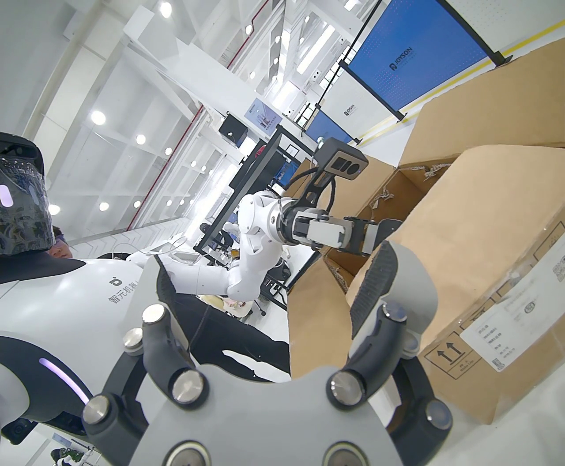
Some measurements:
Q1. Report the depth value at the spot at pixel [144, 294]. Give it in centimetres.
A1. The camera is 9.2cm from the spot at pixel [144, 294].

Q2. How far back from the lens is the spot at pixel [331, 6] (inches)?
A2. Depth: 175.7in.

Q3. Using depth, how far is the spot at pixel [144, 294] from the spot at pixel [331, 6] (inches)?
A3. About 274.4in.

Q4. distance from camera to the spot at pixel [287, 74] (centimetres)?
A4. Approximately 562.1cm.

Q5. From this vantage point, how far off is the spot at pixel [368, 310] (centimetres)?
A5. Estimated at 8.4cm.

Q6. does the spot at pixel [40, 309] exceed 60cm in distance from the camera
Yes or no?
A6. no

